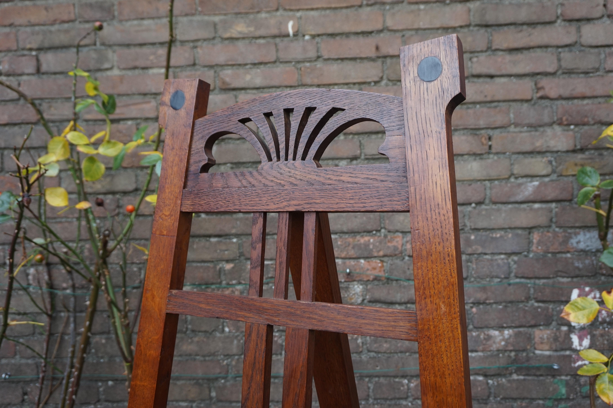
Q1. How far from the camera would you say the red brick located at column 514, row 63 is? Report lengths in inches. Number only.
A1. 47.4

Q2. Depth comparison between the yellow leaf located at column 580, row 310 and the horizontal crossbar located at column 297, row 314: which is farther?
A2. yellow leaf

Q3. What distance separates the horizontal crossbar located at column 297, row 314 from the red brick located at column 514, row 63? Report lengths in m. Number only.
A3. 0.878

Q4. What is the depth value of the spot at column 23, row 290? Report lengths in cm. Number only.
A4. 129.6

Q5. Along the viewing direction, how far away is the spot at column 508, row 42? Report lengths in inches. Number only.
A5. 47.4

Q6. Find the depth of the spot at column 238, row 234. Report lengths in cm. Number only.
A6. 126.5

